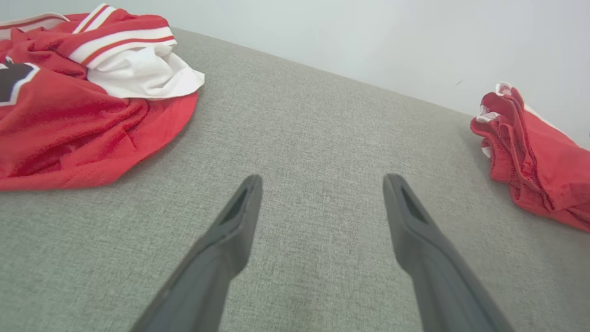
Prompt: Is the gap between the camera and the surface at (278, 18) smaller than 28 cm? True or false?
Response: false

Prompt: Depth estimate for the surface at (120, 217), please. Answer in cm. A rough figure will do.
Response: approx. 18 cm

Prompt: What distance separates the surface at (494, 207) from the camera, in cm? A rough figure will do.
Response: approx. 25 cm

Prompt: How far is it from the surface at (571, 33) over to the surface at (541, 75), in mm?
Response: approx. 85 mm

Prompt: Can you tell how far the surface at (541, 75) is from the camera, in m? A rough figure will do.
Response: approx. 0.54 m

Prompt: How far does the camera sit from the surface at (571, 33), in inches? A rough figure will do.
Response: approx. 19 in

